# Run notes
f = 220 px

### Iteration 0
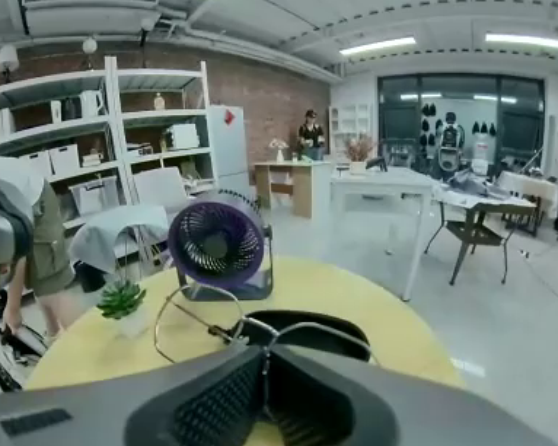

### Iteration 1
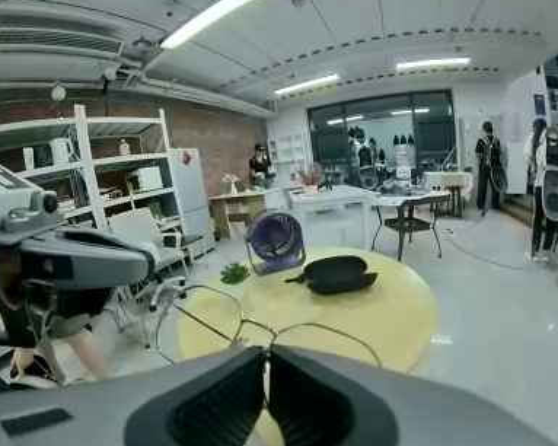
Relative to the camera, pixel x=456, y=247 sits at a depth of two hundred fifteen centimetres.
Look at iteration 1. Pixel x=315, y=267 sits fifty-eight centimetres from the camera.
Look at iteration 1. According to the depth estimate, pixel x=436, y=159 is four hundred twenty-eight centimetres from the camera.
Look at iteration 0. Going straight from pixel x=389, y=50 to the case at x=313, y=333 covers five hundred thirteen centimetres.
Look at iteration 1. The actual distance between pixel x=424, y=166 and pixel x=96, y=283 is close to five hundred sixty-one centimetres.
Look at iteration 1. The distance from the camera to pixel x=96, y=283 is fourteen centimetres.
